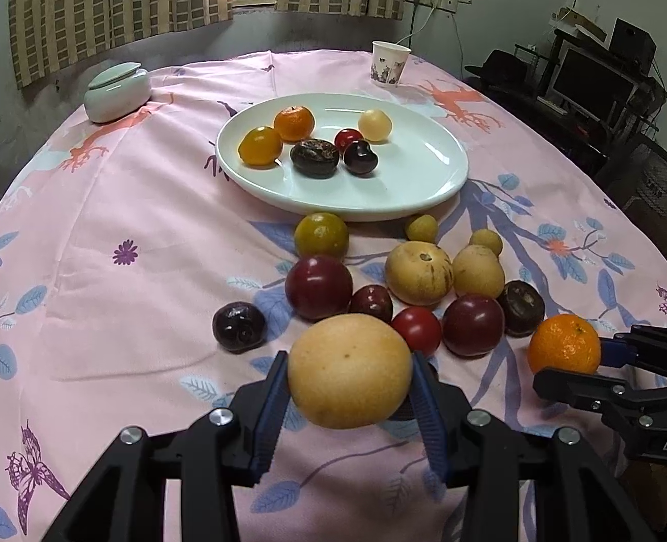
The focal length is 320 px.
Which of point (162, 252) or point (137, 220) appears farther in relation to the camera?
point (137, 220)

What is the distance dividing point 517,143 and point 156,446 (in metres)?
0.522

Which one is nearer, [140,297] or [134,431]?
[134,431]

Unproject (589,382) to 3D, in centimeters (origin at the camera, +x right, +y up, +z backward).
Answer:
(12.6, -5.5, -11.0)

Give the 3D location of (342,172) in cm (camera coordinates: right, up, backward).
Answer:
(0.9, 9.6, -29.6)

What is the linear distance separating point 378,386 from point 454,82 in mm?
689

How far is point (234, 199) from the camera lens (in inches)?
10.44

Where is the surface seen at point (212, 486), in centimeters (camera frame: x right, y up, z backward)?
(-2.6, -4.5, -5.2)

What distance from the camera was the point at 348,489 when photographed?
0.125m

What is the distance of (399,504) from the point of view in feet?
0.364

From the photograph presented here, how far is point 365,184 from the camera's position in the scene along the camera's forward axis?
11.27 inches

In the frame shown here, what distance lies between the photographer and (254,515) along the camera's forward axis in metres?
0.112

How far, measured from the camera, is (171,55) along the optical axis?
0.870 meters

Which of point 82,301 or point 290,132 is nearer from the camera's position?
point 82,301

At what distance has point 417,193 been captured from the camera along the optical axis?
283mm

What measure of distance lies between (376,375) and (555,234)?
284mm

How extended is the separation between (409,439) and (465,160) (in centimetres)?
26.0

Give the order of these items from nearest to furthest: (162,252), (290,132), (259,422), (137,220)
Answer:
(259,422) < (162,252) < (137,220) < (290,132)

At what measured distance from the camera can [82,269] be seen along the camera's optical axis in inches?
8.13

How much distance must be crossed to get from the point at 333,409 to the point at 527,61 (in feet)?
5.627

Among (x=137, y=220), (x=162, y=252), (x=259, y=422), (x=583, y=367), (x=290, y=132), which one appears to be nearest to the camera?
(x=259, y=422)

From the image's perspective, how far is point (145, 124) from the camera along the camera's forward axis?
1.236 ft

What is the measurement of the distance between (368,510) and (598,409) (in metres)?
0.122
